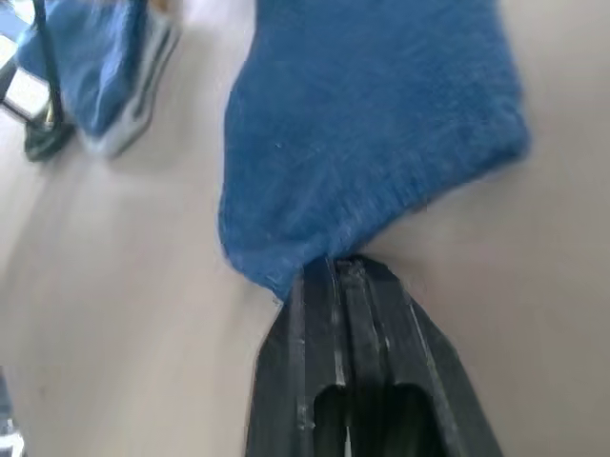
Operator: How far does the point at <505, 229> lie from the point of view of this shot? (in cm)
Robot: 8 centimetres
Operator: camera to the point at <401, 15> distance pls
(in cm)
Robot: 10 centimetres
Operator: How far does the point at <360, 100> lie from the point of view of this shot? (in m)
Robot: 0.11 metres
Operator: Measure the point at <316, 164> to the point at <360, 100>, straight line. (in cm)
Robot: 2 centimetres
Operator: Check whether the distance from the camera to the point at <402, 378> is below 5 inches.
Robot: yes
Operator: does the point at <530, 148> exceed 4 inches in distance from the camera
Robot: no
